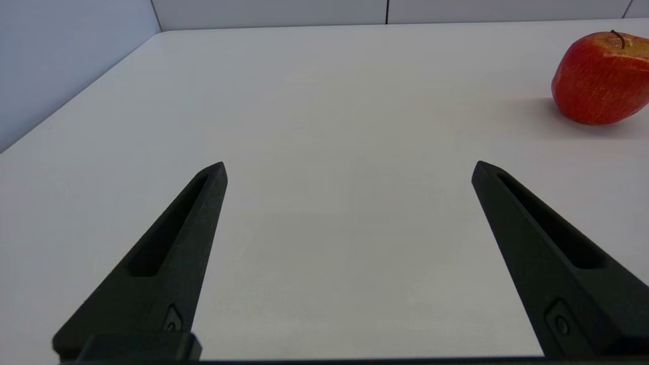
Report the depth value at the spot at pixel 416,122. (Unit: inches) 13.7 in
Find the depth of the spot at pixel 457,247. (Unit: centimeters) 22.7 cm
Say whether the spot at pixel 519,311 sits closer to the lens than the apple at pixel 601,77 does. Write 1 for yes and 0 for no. 1
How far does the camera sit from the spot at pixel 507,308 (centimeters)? 19.2 cm
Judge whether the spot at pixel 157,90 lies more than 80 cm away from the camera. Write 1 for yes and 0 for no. 0
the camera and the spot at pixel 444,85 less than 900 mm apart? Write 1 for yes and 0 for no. 1
